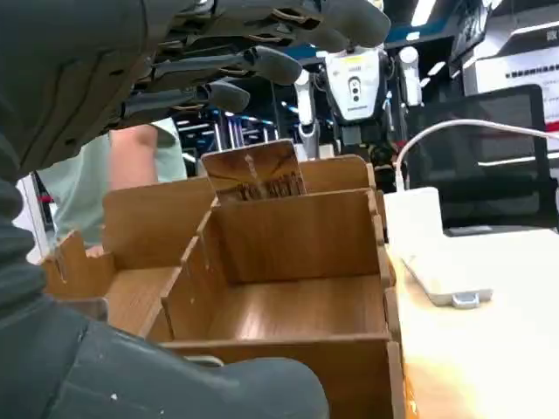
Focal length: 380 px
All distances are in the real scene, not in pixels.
distance from the spot at pixel 224,258 to the spot at pixel 271,235: 34 millimetres.
sensor-to-patterned card distance: 218 millimetres.
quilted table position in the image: Not in frame.
the spot at pixel 265,162 distance to camera: 213 millimetres.
